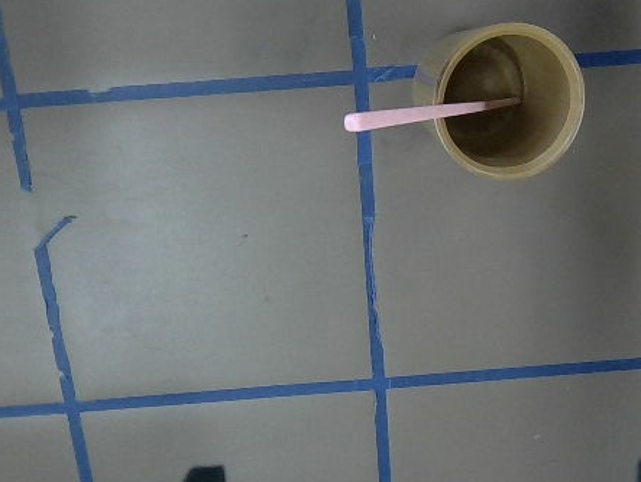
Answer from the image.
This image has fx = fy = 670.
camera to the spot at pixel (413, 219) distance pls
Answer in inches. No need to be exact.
~20 in
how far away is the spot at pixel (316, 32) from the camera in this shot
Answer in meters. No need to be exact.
~0.47 m
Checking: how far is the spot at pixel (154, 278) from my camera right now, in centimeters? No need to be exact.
~52 cm
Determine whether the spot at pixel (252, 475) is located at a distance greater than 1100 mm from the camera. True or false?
false
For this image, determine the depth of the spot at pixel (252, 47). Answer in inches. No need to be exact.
~19 in
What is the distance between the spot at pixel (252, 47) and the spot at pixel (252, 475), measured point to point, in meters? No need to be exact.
~0.34 m
